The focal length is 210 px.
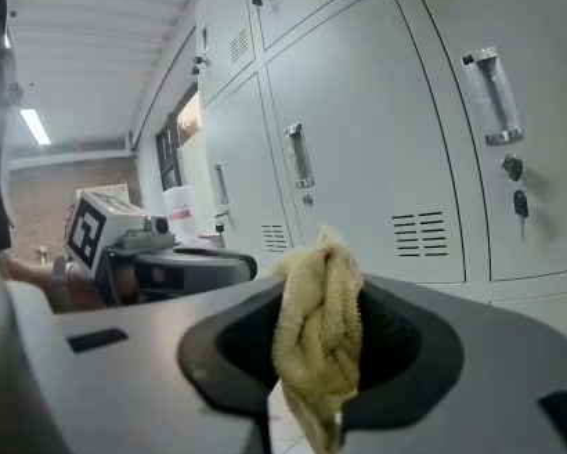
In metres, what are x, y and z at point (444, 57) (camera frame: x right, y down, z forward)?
(0.175, -0.183, 0.137)

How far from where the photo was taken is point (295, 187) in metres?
0.367

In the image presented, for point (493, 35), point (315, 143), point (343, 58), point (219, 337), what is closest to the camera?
point (219, 337)

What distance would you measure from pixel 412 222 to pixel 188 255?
0.856ft

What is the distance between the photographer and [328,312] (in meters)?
0.087

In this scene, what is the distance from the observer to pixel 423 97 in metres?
0.173

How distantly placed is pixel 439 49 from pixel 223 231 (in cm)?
59.2

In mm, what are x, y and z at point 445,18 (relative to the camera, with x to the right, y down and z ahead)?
(177, -230, 113)

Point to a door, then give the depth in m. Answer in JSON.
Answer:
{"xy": [369, 130], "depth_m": 0.236}

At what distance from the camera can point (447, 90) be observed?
0.151 meters

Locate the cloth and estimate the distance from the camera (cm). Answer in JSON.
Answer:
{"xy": [320, 338], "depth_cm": 9.0}

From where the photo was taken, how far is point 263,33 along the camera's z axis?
313mm

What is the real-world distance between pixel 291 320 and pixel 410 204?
221 millimetres

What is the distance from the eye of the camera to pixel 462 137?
160 mm

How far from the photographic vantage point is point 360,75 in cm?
21.7

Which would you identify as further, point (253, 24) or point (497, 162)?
point (253, 24)

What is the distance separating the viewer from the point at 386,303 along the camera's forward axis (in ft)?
0.243

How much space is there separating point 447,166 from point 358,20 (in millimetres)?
239

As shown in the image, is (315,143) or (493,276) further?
(315,143)
